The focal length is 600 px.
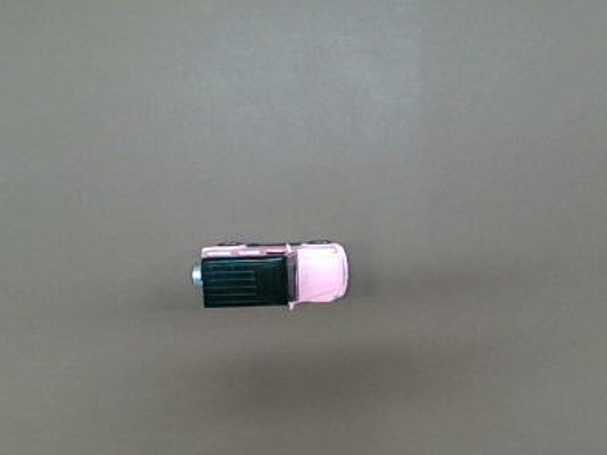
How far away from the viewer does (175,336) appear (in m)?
0.547

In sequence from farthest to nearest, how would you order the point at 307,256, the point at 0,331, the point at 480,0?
the point at 0,331 > the point at 480,0 > the point at 307,256

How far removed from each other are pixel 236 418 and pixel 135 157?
0.840 ft

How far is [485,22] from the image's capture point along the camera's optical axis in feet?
1.691

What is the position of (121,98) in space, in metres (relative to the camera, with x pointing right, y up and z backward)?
(-0.158, 0.112, -0.529)

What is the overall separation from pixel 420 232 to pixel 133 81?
0.931ft

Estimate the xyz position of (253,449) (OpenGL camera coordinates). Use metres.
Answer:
(-0.047, -0.209, -0.556)

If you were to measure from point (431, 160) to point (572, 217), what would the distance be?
0.446 feet

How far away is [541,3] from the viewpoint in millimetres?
513

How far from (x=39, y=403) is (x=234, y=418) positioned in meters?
0.184

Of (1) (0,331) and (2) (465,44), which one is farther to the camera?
(1) (0,331)

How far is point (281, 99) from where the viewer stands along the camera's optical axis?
0.526 metres

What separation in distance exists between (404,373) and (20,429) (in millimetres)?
365

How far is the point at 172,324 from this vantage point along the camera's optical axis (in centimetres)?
54.6

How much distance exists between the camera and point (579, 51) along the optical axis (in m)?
0.516

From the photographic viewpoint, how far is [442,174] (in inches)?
20.80

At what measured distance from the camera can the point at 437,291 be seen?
0.538 metres

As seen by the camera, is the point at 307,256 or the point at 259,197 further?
the point at 259,197

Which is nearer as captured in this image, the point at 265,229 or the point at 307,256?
the point at 307,256

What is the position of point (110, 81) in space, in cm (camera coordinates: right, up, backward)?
(-16.7, 12.7, -52.8)

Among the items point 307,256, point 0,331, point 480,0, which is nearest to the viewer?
point 307,256

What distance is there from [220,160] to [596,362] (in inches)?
15.27

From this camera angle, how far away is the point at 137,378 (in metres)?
0.552
